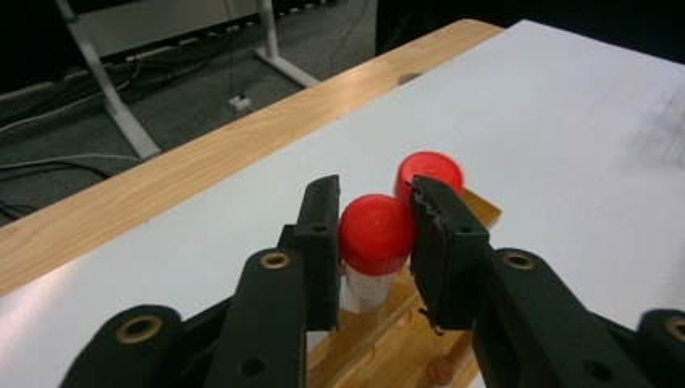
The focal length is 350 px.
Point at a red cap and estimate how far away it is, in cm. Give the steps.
Location: (377, 222)
Edges: (377, 194), (377, 275)
Size in the image = 275 - 194 = 81 px
Physical size ≈ 2.0 cm
Distance = focal length × physical size / size in the image = 350 × 2.0 / 81 = 8.6 cm
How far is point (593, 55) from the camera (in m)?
0.463
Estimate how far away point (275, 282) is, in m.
0.065
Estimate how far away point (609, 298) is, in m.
0.223
